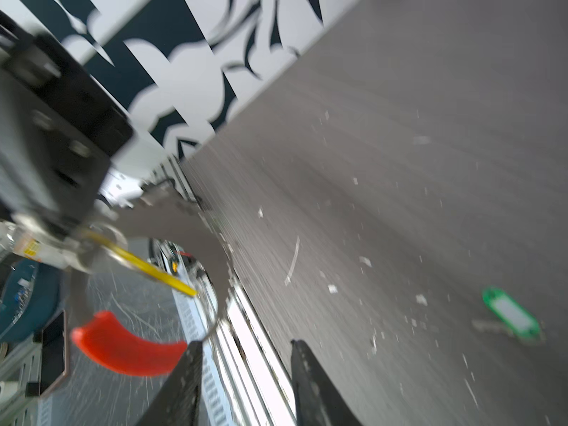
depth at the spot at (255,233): 45.2 cm
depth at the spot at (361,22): 64.6 cm
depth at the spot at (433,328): 30.6 cm
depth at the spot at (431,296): 32.2 cm
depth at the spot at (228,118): 73.6 cm
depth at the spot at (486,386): 27.3 cm
